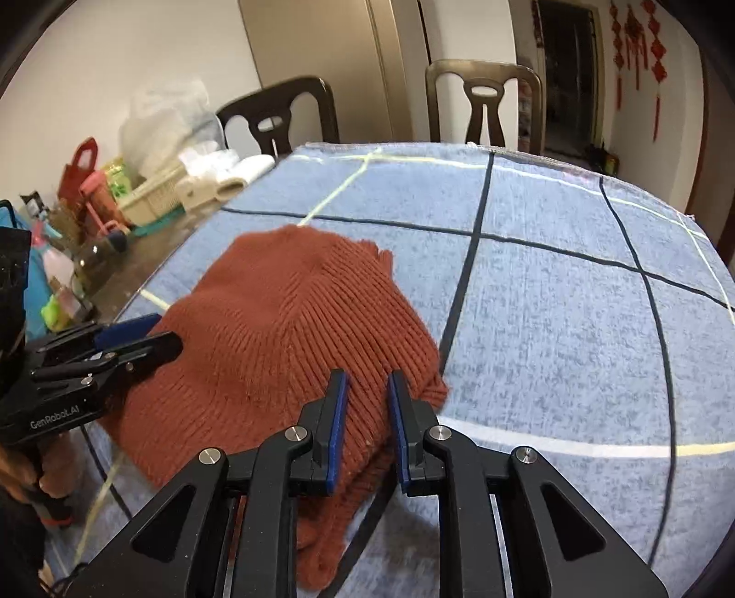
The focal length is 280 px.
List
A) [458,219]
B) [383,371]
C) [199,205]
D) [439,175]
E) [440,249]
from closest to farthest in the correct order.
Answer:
1. [383,371]
2. [440,249]
3. [458,219]
4. [439,175]
5. [199,205]

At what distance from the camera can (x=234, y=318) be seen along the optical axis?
0.493 feet

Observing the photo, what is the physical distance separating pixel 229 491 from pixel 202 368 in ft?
0.295

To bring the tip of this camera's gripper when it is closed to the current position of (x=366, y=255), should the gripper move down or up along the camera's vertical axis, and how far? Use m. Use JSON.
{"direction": "up", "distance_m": 0.069}

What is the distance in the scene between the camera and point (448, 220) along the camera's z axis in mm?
235

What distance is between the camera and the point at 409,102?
761 mm

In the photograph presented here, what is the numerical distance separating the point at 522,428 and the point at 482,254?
0.131m

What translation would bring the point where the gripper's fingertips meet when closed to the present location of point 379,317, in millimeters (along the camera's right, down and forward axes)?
(6, -33, 10)

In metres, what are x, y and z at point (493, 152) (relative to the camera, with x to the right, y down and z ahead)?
(0.174, -0.211, 0.312)

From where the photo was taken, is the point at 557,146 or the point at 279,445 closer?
the point at 279,445

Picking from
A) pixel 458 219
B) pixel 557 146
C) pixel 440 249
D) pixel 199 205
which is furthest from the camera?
pixel 557 146

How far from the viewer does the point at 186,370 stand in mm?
135

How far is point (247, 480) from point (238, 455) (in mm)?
11

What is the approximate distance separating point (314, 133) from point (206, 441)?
38.31 inches

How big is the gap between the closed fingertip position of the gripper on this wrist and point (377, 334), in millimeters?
26

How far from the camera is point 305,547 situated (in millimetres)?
84

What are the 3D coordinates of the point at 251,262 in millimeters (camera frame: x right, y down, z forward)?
(-84, -35, 196)

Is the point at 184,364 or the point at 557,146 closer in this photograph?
the point at 184,364

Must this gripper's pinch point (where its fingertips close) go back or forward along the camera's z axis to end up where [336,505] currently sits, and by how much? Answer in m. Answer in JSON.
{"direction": "back", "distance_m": 0.035}

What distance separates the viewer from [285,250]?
197 millimetres

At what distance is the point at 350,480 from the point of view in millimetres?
96

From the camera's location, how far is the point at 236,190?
0.400 metres

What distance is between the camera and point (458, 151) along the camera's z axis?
0.325 meters

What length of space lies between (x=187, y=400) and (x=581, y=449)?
7.97 inches

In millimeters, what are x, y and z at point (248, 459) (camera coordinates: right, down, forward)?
(-35, 45, 71)

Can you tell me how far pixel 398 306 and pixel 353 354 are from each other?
0.117 ft

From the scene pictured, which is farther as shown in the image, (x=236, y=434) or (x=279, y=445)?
(x=236, y=434)
